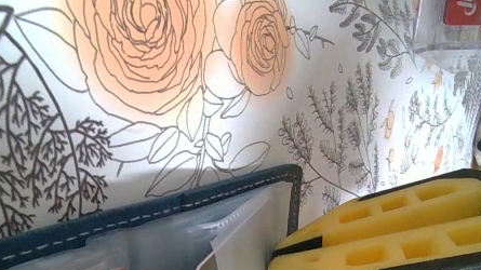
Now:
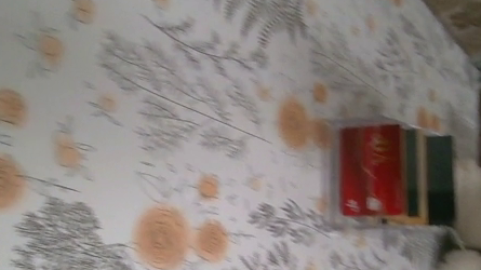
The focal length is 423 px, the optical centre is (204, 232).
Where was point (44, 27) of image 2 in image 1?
out of view
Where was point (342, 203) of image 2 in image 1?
out of view
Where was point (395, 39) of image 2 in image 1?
out of view
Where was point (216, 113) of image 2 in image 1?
out of view
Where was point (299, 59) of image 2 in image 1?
out of view
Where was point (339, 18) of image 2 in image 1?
out of view
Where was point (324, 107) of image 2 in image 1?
out of view
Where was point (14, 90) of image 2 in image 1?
out of view
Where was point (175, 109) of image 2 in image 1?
out of view
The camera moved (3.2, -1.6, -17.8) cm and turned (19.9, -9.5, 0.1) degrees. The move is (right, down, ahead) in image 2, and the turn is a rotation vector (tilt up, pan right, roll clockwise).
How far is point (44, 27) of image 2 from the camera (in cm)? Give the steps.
Match in image 1: out of view, so can't triangulate
Estimated depth ≈ 22.8 cm
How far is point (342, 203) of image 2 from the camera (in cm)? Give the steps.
Match in image 1: out of view, so can't triangulate
Estimated depth ≈ 39.8 cm
